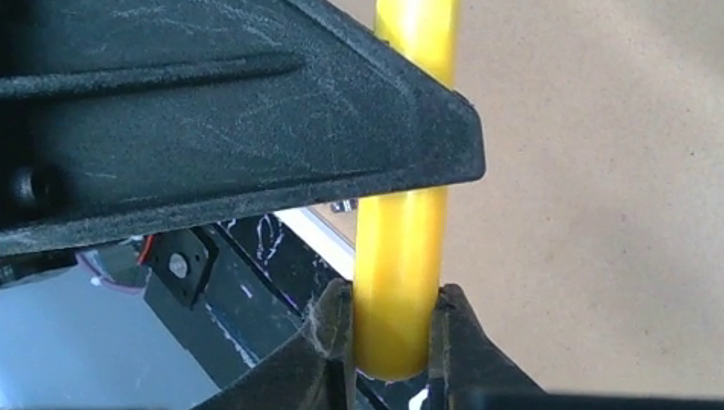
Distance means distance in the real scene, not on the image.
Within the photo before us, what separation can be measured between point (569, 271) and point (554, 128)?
0.226 feet

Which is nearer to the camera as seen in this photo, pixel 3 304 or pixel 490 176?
pixel 490 176

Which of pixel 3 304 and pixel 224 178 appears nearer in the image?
pixel 224 178

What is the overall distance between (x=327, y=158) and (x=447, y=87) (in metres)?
0.028

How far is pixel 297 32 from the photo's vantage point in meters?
0.109

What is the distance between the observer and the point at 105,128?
4.39 inches

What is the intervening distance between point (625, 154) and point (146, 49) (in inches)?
8.87

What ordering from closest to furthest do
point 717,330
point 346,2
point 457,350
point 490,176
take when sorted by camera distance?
point 457,350 < point 717,330 < point 490,176 < point 346,2

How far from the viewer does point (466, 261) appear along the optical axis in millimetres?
346

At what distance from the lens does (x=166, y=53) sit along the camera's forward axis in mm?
110

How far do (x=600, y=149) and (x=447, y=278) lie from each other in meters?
0.113

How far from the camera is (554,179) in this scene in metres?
0.303

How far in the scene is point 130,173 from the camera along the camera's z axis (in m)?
0.112

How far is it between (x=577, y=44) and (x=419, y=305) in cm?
20.1

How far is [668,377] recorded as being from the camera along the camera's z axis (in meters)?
0.286

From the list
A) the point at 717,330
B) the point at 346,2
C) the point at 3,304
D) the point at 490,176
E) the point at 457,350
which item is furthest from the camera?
the point at 3,304

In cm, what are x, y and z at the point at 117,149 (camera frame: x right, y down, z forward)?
(-3.9, -0.9, 11.2)

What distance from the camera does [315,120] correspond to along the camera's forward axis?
11.1 cm

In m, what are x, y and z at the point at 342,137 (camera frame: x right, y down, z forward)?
(-0.003, -0.011, 0.112)

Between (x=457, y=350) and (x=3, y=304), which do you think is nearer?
(x=457, y=350)

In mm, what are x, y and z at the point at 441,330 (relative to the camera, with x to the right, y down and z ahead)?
(13, 21, 109)

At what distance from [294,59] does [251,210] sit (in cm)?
2.6

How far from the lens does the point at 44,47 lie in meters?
0.110
